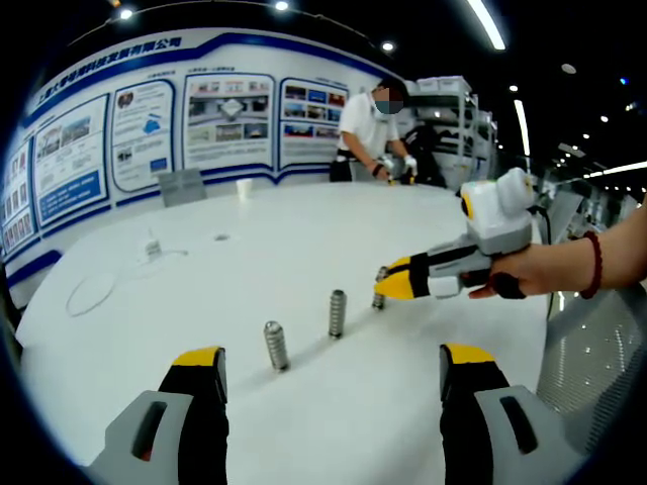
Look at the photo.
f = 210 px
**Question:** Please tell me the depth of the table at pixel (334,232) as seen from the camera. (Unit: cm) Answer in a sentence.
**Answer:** The distance from the camera to the table at pixel (334,232) is 50.5 cm.

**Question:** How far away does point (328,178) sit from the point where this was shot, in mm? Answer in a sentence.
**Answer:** The range from the camera to point (328,178) is 2686 mm.

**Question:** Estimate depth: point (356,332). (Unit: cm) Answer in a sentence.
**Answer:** The estimated depth of point (356,332) from the camera is 22.3 cm.

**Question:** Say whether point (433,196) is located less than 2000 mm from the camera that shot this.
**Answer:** yes

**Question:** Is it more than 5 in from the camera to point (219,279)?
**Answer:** yes

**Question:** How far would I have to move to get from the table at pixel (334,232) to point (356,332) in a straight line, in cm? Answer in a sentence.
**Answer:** Between the table at pixel (334,232) and point (356,332), the distance is 31.1 cm.

